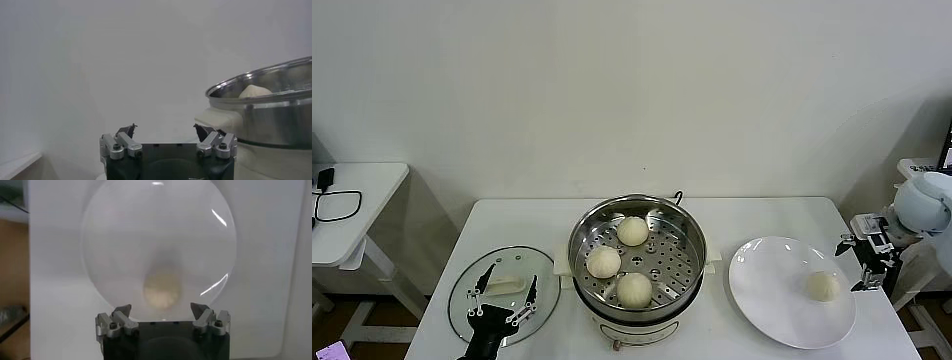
true distance the steamer wall at 268,119 to the point at 76,33 ... 62.7 centimeters.
closer to viewer the point at 58,115 vs the steamer wall at 268,119 ... The steamer wall at 268,119.
true distance the point at 58,134 to the point at 167,163 ... 62.5 centimeters.
the point at 167,163 or the point at 152,55 farther away ... The point at 152,55.
the point at 281,163 camera range ... 21.8 centimeters.
the point at 76,33 depth estimate ... 58.2 centimeters.
the point at 281,163 distance from the point at 58,115 ... 67.2 centimeters.
the point at 58,134 observed depth ... 61.6 centimeters.
